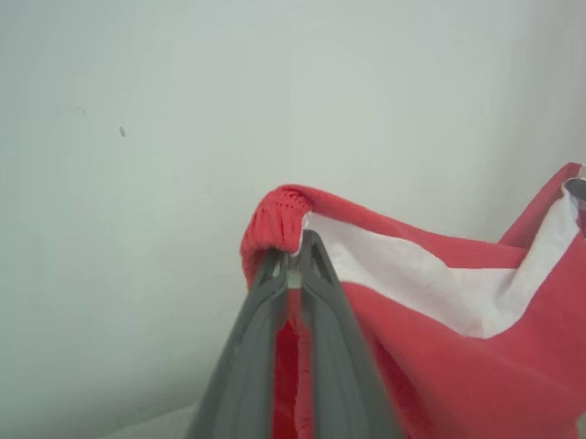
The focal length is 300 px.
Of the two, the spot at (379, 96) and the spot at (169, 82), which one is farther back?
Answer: The spot at (379, 96).
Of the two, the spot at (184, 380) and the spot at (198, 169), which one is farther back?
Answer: The spot at (184, 380).
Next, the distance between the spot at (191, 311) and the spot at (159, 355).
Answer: Roughly 7.2 cm.
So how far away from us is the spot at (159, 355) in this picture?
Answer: Roughly 37.5 cm.
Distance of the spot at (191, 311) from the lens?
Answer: Roughly 38.0 cm.
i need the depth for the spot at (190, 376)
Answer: Roughly 41.2 cm.
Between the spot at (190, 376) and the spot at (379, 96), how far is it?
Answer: Roughly 47.6 cm.
